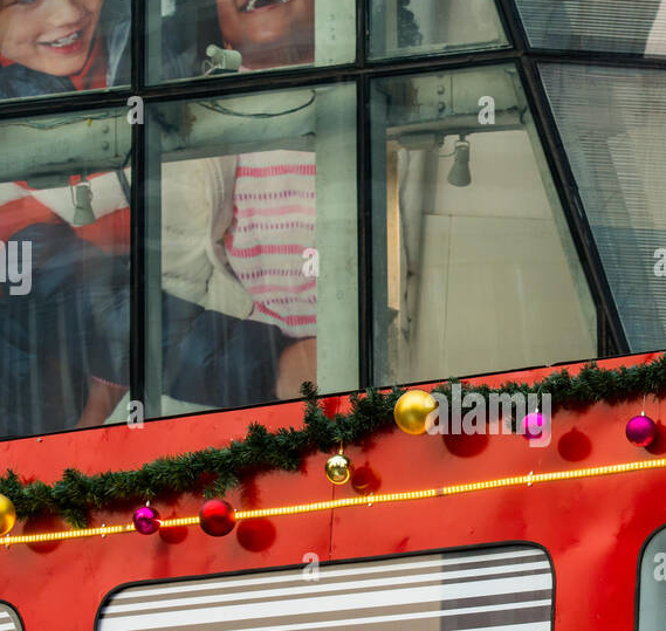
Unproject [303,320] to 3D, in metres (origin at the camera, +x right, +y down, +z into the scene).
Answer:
(-0.16, 0.03, 22.40)

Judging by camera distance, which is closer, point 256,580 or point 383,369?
point 256,580

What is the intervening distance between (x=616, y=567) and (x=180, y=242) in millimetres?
6477

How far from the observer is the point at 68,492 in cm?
1951

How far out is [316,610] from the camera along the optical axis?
717 inches

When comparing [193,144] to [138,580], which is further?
[193,144]

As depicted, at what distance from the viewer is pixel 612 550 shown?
17.1 m

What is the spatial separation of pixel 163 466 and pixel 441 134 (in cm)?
383

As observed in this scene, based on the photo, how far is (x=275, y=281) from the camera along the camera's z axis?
74.2 ft

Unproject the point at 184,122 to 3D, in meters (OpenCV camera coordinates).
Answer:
(-0.84, -1.10, 23.31)

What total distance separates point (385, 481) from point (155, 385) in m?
4.64

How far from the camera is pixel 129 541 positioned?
19336 millimetres

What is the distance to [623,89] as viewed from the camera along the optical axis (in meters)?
22.0

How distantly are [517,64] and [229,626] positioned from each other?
472 cm

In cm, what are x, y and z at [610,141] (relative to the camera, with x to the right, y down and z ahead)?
(149, -93, 2187)

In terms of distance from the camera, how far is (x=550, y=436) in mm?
17720

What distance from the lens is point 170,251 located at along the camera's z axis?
75.7ft

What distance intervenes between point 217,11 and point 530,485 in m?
6.41

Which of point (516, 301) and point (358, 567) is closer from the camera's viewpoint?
point (358, 567)

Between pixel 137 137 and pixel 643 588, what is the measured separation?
7154 mm

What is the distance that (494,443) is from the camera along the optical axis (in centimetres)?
1790
